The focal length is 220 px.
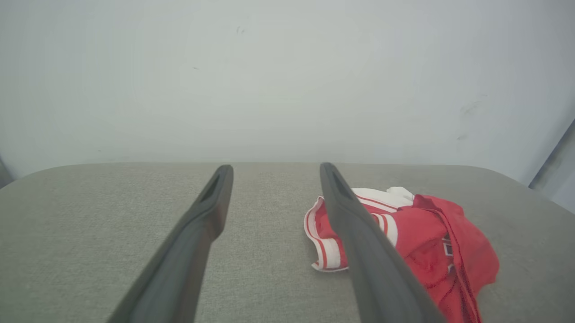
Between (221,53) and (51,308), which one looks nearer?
(51,308)

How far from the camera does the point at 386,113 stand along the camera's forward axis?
646 millimetres

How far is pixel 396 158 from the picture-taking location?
72.6 centimetres

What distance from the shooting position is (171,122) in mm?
565

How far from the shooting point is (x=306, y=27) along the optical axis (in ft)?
1.686

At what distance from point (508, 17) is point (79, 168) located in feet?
3.651

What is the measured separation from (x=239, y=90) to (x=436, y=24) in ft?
1.788

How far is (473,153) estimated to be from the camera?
2.527 ft

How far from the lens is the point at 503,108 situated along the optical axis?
0.702 metres

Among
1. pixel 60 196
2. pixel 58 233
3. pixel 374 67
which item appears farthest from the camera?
pixel 374 67

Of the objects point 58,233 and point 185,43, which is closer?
point 58,233

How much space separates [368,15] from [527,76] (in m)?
0.609

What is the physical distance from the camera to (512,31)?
0.591 metres

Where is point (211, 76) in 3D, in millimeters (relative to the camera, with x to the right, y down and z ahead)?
(-179, -187, 531)

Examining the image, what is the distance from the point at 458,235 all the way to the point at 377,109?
486mm

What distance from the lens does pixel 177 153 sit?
23.80 inches

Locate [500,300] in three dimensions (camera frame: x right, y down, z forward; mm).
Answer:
(240, 165, 225)

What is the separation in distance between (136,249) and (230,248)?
0.105m

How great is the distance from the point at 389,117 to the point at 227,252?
597 millimetres

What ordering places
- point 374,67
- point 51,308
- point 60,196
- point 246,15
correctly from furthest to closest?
point 374,67 → point 246,15 → point 60,196 → point 51,308

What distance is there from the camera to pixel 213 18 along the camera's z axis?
479mm

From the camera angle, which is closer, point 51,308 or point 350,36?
point 51,308

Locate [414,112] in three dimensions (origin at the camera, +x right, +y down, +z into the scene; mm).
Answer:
(395, -125, 660)
